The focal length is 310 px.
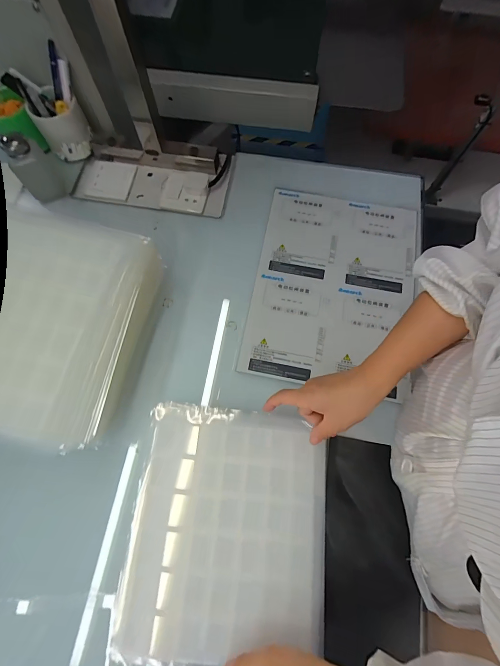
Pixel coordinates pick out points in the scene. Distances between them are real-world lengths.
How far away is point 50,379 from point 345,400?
35.2cm

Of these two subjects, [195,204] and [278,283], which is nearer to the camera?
[278,283]

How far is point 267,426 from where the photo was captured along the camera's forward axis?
1.410ft

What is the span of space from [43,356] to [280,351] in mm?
323

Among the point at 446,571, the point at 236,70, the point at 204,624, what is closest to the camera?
the point at 446,571

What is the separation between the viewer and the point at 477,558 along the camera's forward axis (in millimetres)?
192

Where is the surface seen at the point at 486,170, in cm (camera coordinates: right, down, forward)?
(65.2, -44.7, 85.7)

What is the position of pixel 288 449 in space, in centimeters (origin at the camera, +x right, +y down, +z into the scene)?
(5.1, 15.6, 41.7)

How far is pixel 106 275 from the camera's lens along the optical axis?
1.361 feet

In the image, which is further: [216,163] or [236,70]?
[236,70]

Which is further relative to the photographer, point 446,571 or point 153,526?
point 153,526

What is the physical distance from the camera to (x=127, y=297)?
43.0 centimetres

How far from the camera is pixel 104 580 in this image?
40.1 cm

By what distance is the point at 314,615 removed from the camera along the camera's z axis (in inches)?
13.67

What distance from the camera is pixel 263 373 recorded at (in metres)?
0.491

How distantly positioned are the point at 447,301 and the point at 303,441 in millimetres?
242

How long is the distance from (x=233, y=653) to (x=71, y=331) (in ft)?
1.358

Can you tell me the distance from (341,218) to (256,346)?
295 mm

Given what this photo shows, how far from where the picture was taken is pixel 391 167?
104.7 cm

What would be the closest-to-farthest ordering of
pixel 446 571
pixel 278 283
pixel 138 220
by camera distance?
pixel 446 571
pixel 278 283
pixel 138 220

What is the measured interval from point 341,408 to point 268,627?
0.841 feet

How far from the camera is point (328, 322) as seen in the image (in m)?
0.516

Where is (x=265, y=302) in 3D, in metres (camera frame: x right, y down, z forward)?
(0.026, -0.051, 0.527)
